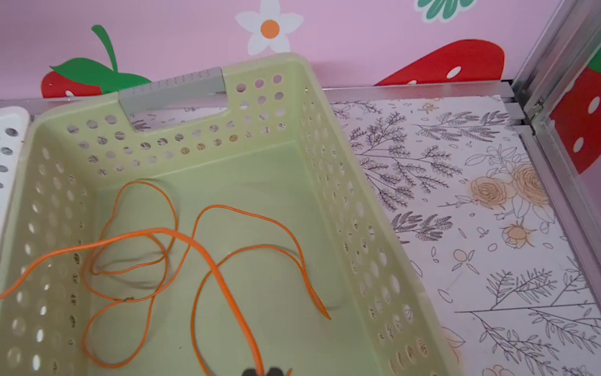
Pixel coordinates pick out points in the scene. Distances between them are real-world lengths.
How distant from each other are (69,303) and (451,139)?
334 mm

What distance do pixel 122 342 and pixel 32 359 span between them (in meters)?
0.061

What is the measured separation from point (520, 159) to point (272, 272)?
23.3 cm

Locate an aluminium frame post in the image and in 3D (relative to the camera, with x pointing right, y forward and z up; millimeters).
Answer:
[577,52], at (247, 345, 114)

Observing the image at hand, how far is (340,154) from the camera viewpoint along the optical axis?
22.5 centimetres

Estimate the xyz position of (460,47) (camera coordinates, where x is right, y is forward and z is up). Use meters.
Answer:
(0.158, 0.370, 0.132)

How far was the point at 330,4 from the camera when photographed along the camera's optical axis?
0.328 meters

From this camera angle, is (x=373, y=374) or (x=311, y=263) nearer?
(x=373, y=374)

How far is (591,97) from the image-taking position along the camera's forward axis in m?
0.349

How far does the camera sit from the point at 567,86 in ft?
1.213

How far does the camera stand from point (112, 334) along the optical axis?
23.0 centimetres

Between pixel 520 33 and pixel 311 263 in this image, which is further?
pixel 520 33

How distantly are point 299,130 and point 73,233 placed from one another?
0.196 m

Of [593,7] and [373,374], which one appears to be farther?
[593,7]

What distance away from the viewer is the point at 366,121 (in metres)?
0.345

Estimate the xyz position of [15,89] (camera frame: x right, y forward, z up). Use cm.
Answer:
(-34.2, 38.0, 11.0)

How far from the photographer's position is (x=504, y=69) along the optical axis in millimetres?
395

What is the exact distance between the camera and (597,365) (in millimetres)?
236
